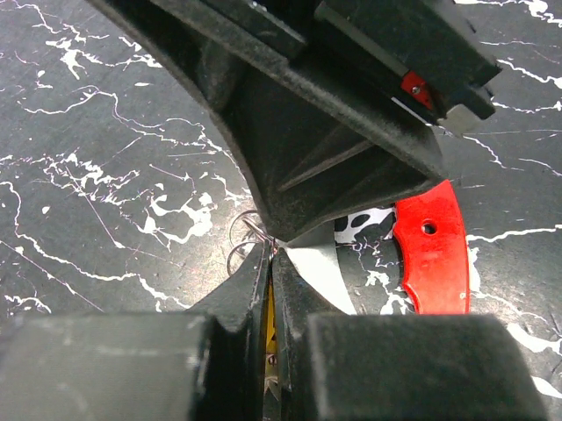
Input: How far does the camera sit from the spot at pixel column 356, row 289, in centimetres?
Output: 15.3 cm
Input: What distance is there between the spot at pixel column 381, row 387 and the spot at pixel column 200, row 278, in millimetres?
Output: 148 mm
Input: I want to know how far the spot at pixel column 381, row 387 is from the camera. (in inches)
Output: 1.2 in
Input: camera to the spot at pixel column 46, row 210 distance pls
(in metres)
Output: 0.207 m
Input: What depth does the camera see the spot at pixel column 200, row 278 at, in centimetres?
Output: 17.0 cm
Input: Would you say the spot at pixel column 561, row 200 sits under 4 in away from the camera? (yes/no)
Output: no
